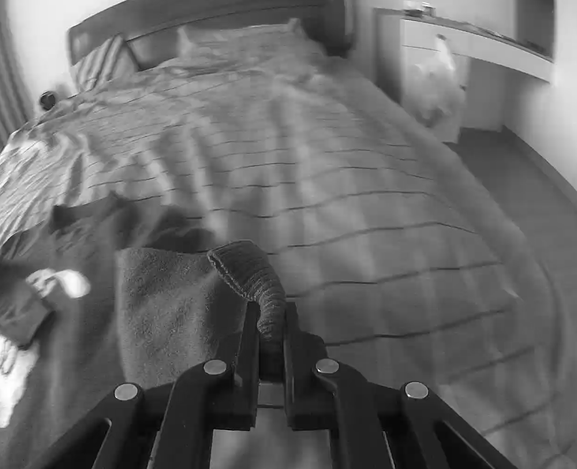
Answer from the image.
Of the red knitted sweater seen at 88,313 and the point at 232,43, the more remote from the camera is the point at 232,43.
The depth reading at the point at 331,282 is 24.3 centimetres.
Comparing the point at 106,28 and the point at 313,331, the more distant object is the point at 106,28.
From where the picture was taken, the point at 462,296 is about 21.0 centimetres away.
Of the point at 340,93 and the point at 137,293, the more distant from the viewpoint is the point at 340,93.
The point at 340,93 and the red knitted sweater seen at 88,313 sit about 69.4 centimetres from each other.
